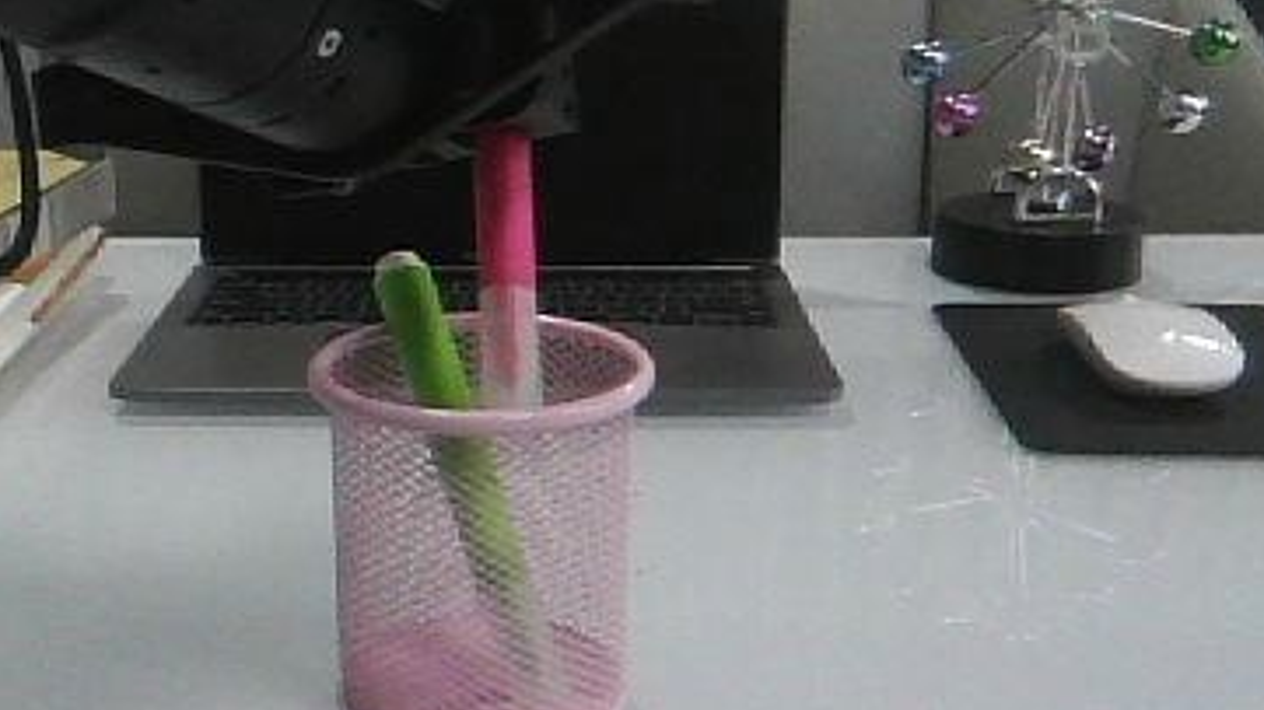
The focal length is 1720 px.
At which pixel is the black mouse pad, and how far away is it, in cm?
(1052, 379), 73.8 cm
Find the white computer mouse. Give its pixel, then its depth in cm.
(1150, 348), 70.6 cm
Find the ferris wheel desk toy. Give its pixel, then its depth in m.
(1017, 85), 1.120 m
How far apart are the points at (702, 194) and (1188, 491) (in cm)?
33.2
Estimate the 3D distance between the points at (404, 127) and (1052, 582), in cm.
45.7
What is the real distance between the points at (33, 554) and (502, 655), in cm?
22.0
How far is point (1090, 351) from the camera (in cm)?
71.6
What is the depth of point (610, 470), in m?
0.436
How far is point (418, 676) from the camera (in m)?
0.446
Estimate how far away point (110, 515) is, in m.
0.620
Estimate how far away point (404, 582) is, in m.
0.437
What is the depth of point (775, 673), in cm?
50.6
